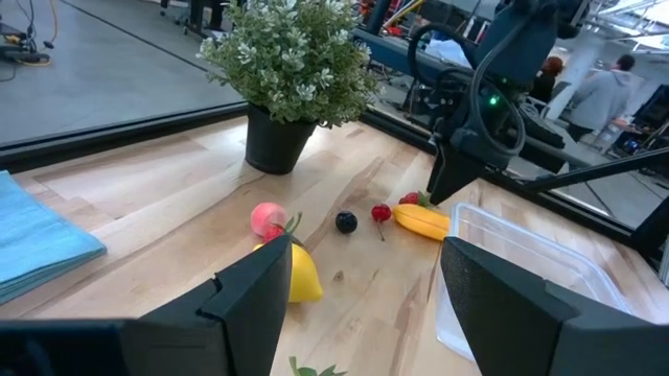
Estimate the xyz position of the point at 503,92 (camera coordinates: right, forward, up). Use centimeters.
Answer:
(16.6, 33.7, 9.9)

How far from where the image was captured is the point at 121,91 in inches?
88.57

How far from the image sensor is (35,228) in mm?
257

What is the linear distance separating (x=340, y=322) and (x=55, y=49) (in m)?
3.24

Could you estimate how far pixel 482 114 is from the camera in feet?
1.11

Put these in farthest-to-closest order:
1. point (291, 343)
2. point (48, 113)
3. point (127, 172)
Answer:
1. point (48, 113)
2. point (127, 172)
3. point (291, 343)

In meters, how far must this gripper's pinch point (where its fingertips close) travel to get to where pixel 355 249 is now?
0.28

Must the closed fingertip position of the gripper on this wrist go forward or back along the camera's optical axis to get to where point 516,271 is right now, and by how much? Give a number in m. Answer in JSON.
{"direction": "back", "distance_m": 0.030}

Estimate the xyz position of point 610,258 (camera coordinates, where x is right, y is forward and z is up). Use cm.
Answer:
(47.0, 57.5, -11.6)

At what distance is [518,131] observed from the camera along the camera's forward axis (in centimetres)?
32.9

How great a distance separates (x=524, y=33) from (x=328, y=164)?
0.32 metres

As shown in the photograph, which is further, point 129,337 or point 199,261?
point 199,261

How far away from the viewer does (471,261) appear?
8.7 centimetres

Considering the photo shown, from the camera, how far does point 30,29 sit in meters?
2.46

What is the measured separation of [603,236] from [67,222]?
0.84 metres

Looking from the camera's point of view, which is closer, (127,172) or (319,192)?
(127,172)

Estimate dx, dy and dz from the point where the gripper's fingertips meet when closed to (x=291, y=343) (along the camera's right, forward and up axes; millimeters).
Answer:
(-46, 148, -97)

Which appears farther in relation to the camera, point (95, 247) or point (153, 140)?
point (153, 140)

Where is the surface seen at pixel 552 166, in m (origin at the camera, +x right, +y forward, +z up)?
(0.495, 0.773, 0.057)

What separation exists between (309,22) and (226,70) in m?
0.11

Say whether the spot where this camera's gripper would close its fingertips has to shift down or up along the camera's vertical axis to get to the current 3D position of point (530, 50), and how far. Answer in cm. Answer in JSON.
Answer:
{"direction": "up", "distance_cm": 15.0}

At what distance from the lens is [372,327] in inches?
11.54

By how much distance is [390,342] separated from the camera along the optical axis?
0.29 m

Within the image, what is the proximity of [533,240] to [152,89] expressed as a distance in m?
2.67

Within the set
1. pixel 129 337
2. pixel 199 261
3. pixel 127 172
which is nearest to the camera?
pixel 129 337

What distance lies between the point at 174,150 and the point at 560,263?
51.4 centimetres

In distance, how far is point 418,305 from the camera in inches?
13.15
